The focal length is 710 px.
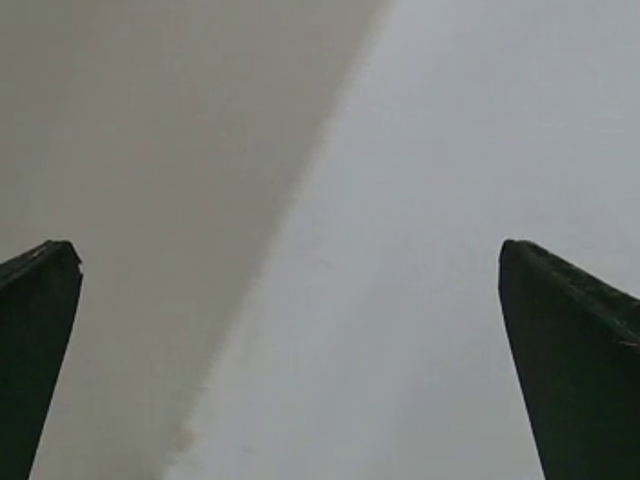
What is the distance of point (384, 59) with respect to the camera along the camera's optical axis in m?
0.541

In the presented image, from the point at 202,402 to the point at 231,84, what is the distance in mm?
298

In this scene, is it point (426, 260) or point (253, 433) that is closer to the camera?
point (426, 260)

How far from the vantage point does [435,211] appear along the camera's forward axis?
0.490m

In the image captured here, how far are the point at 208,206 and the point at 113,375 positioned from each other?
0.168m

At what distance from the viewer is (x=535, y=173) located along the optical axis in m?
0.436

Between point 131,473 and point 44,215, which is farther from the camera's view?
point 131,473

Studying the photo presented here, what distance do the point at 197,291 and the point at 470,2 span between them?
32.3cm

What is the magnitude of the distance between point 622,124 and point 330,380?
0.277 metres

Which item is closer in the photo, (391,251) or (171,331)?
(391,251)

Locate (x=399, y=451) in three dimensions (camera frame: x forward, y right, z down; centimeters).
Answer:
(49.0, 5.3, 14.1)

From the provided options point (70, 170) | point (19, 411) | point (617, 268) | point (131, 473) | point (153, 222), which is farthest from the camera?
point (131, 473)

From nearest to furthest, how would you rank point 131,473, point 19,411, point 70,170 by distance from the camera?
1. point 19,411
2. point 70,170
3. point 131,473

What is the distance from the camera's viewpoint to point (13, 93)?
0.437m

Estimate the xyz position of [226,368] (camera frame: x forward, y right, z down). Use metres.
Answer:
(0.638, -0.083, 0.112)

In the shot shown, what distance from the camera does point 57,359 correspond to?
14.2 cm

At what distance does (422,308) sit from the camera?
48.9cm

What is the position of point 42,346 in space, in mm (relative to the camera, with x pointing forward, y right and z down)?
(135, -52, 20)

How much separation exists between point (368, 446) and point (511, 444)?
115 millimetres

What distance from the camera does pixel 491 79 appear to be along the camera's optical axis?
46.7cm

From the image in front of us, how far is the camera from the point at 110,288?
55.9cm

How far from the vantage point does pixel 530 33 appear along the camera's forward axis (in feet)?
1.474

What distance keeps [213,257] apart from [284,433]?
153mm
